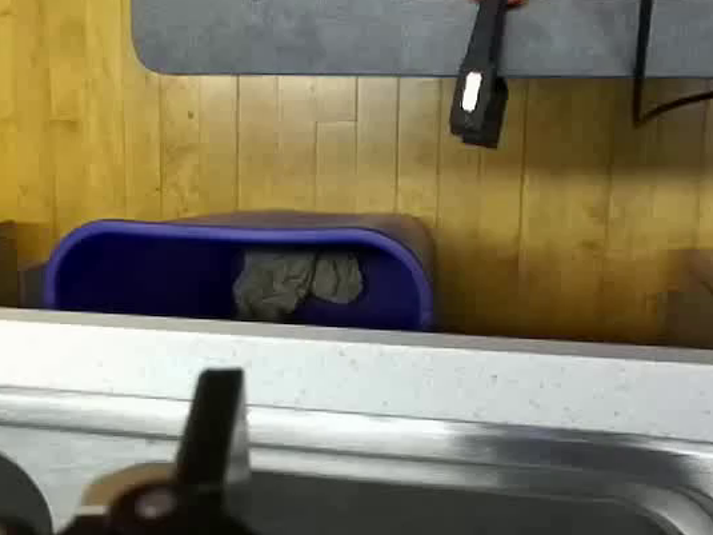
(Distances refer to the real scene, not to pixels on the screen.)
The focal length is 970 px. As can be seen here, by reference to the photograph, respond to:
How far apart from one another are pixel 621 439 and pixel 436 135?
36.86 inches

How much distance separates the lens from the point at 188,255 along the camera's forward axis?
1215mm

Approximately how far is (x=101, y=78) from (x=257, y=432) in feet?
3.50

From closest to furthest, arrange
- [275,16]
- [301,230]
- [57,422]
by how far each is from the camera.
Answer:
[275,16] < [57,422] < [301,230]

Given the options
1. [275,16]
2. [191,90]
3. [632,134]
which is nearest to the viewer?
[275,16]

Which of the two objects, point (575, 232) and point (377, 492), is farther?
point (575, 232)

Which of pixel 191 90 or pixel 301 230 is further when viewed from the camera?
pixel 191 90

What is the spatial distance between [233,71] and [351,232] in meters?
0.43

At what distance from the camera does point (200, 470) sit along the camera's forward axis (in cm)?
12.2

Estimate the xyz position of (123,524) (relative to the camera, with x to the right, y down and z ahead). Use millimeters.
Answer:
(-27, 29, 109)

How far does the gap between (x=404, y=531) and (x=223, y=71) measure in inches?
11.10

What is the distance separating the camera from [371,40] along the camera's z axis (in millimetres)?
533

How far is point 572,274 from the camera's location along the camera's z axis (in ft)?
4.63

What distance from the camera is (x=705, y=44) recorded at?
0.51 meters

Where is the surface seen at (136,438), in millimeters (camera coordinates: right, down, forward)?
(-131, 102, 573)

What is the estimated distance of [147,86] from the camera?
4.855ft

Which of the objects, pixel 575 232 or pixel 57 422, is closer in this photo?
pixel 57 422

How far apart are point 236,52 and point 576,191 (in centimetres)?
92.1

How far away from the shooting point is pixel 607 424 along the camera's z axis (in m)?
0.52

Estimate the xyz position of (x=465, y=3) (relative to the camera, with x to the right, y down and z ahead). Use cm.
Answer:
(5.8, -14.0, 52.3)

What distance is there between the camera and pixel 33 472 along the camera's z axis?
23.46 inches

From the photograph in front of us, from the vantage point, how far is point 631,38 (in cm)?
51.0

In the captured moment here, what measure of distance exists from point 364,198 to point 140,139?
1.183ft
